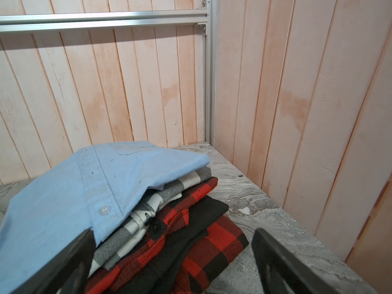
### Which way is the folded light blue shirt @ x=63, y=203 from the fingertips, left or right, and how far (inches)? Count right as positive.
-5.8

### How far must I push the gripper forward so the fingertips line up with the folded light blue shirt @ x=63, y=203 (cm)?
9.6

